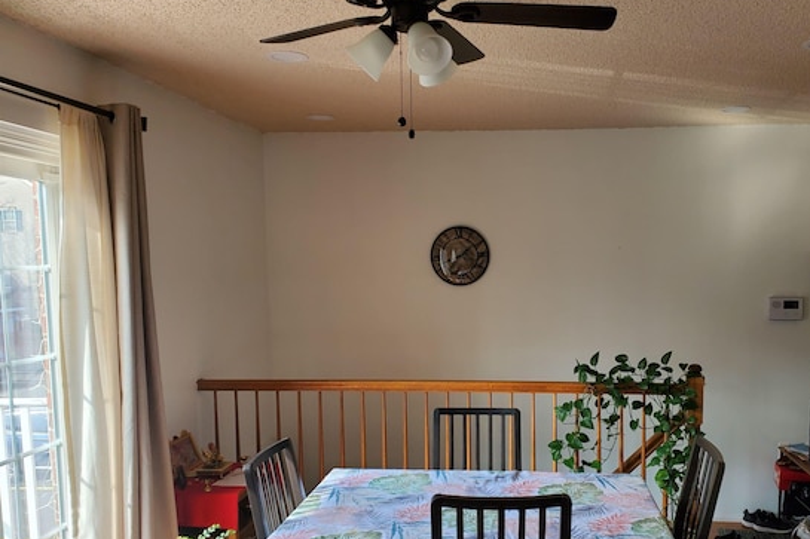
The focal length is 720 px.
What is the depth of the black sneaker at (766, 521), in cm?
493.0
